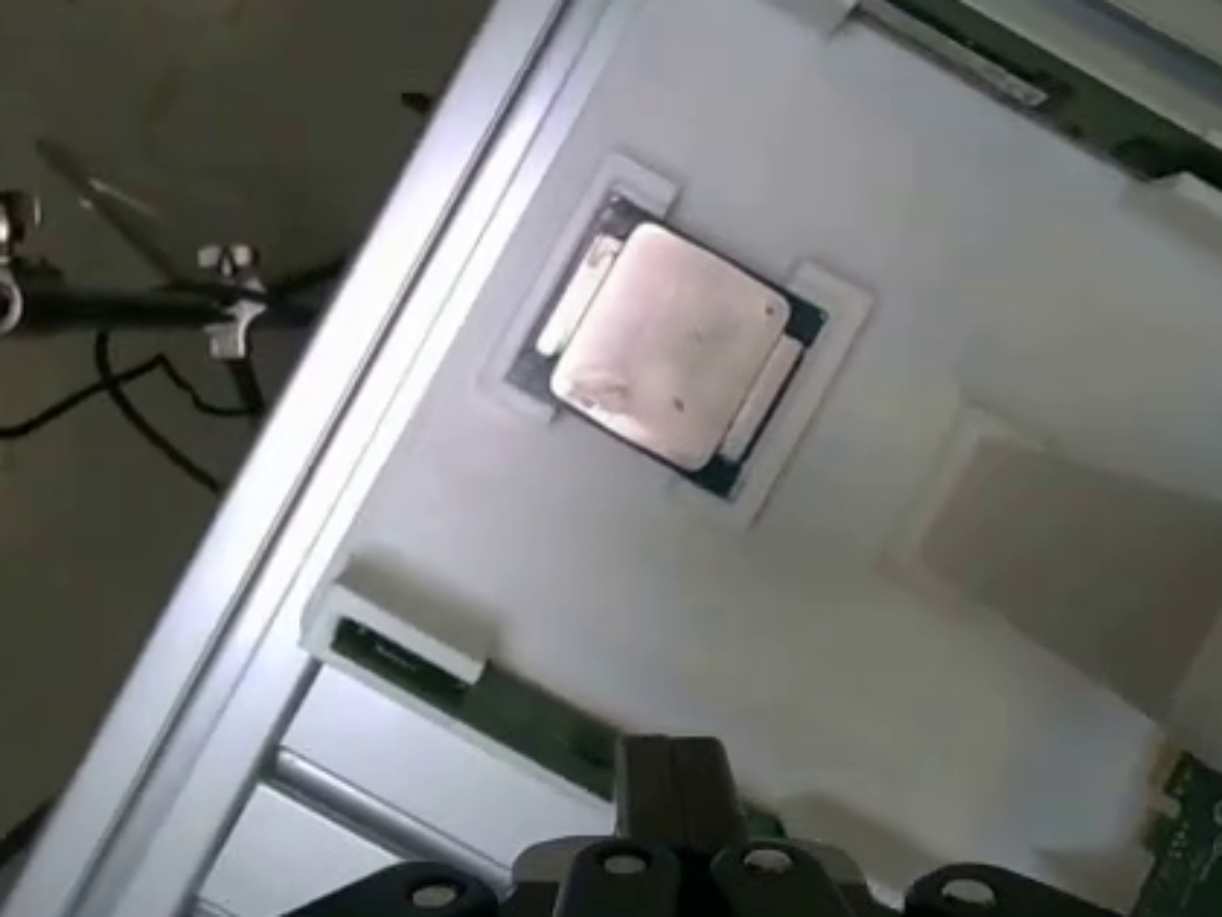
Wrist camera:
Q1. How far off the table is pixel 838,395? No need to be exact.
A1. 0 millimetres.

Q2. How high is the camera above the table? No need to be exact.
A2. 254 millimetres.

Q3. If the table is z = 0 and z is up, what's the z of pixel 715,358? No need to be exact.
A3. 15 millimetres.

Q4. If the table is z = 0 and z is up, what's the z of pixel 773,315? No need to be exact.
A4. 16 millimetres.

